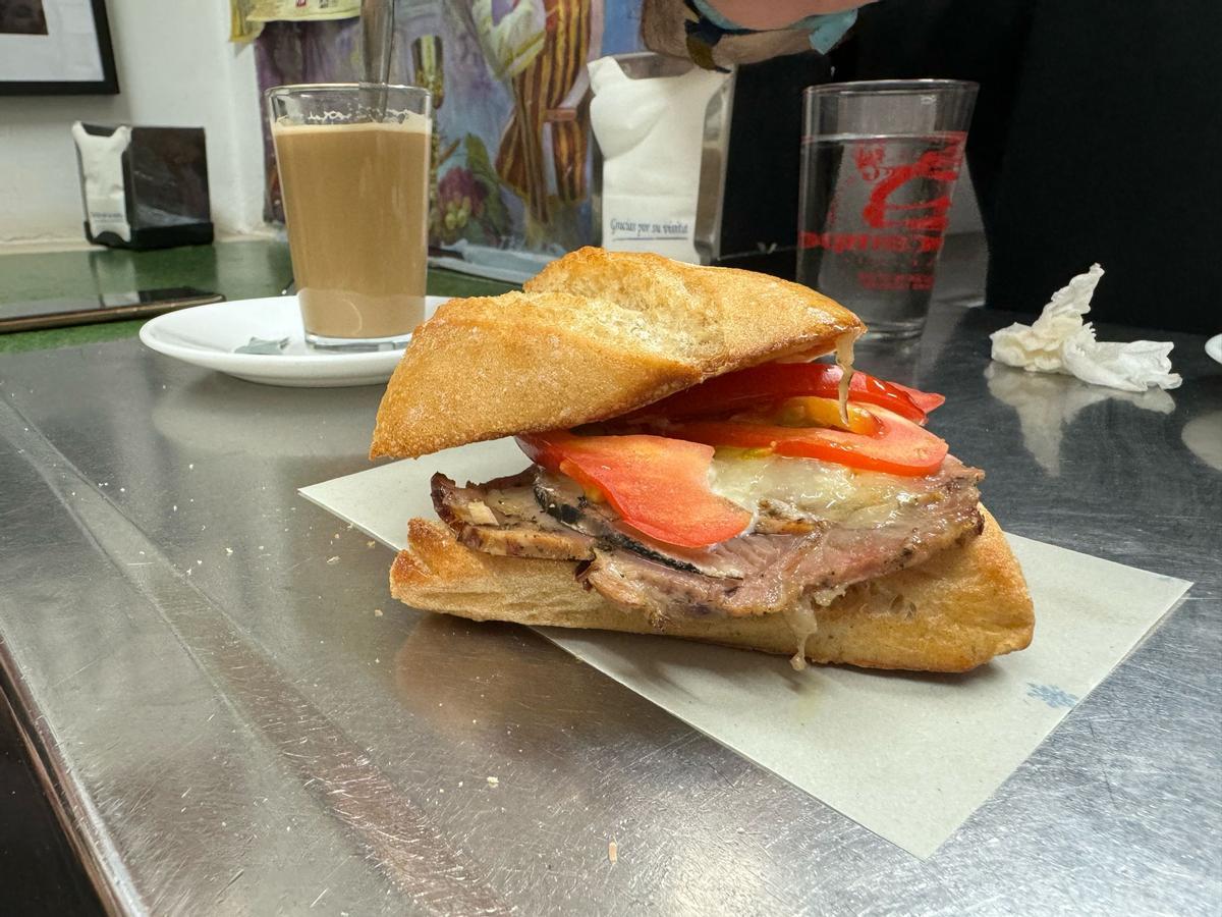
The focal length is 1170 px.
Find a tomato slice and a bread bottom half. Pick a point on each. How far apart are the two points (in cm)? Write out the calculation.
Tomato slice: pixel (787, 387), depth ≈ 26.2 cm
Bread bottom half: pixel (849, 629), depth ≈ 23.0 cm
Gap in the image plane ≈ 5.0 cm
Depth gap = 26.2 - 23.0 = 3.2 cm
Straight-line distance = √(gap in the image plane² + depth gap²) = √(5.0² + 3.2²) = 5.9 cm
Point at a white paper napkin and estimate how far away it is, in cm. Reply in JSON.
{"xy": [844, 709], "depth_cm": 21.8}
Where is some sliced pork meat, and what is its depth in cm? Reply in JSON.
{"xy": [731, 564], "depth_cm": 22.6}
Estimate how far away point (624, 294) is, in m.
0.265
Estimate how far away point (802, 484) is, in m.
0.239
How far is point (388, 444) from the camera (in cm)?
25.6
